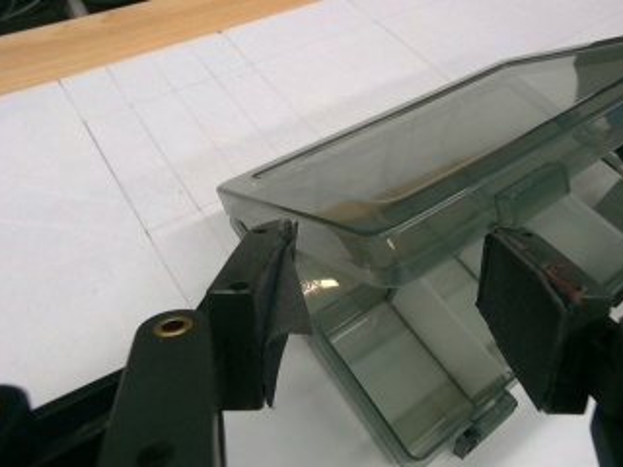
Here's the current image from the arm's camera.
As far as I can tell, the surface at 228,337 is seventy-five millimetres from the camera.
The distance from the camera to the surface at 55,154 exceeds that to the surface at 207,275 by forty-four millimetres.
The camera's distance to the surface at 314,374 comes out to one hundred ninety-four millimetres.
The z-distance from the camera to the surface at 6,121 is two hundred eighty millimetres.
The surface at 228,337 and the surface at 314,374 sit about one hundred twenty-eight millimetres from each other.
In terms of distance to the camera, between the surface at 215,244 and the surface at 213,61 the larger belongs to the surface at 213,61.
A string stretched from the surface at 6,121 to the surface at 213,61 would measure one hundred thirty-seven millimetres.
